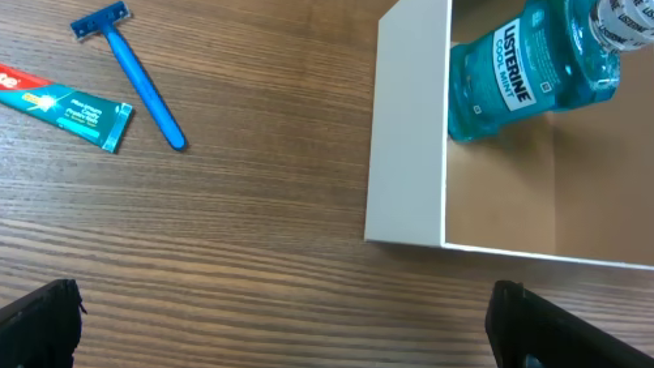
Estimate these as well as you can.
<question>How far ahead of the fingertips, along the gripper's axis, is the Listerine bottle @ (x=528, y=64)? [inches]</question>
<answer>7.2 in</answer>
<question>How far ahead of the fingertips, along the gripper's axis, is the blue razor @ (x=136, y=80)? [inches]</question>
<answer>8.3 in</answer>
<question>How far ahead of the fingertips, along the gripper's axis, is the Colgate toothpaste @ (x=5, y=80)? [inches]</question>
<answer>7.5 in</answer>
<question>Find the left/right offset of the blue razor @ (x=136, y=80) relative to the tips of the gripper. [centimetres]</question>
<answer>Left: 10.3 cm</answer>
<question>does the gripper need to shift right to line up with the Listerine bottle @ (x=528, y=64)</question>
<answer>Yes</answer>
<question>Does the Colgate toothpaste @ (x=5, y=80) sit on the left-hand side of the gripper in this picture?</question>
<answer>Yes</answer>
